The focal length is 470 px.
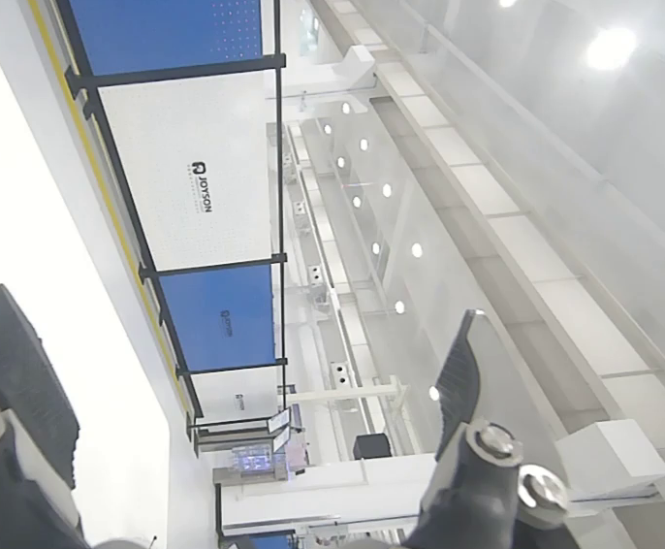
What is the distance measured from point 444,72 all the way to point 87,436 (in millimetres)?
5591

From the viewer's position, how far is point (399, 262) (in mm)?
5805

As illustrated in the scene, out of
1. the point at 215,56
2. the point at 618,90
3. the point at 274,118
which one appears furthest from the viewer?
the point at 618,90

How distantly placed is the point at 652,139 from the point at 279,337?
9.232 feet

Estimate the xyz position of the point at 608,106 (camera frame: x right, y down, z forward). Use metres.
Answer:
(1.909, -1.197, 3.615)

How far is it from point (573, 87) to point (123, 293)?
12.218 feet

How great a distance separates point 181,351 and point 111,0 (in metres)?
2.378

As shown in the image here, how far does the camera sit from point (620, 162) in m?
3.613

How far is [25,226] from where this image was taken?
1.242 feet

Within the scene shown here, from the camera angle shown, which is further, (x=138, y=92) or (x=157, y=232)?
(x=157, y=232)

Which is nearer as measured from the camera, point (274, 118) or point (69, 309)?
point (69, 309)

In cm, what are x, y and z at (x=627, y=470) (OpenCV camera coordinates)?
(190.2, 130.1, 326.9)

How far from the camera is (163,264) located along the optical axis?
109.38 inches

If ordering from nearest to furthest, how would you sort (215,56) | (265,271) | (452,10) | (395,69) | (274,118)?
1. (215,56)
2. (274,118)
3. (265,271)
4. (452,10)
5. (395,69)

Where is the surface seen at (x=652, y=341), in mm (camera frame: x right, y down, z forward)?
(2253, 492, 3654)

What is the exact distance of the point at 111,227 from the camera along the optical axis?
2.427 m

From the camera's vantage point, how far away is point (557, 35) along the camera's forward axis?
12.836 ft

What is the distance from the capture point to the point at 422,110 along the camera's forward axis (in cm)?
557.6

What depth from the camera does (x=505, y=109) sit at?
456.6 cm

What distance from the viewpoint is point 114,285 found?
240.0cm

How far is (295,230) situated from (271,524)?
11.798 ft

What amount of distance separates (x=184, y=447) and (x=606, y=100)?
4127 mm

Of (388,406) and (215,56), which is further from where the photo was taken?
(388,406)
